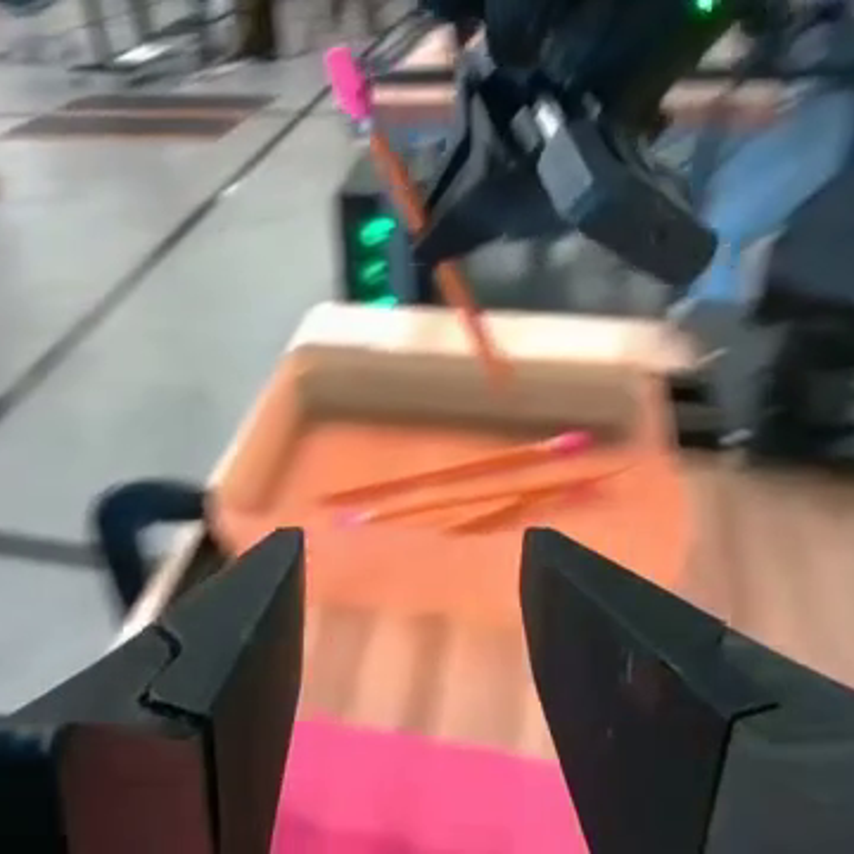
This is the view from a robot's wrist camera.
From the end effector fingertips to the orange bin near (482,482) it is 0.426 meters.
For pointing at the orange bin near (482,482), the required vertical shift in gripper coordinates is down.
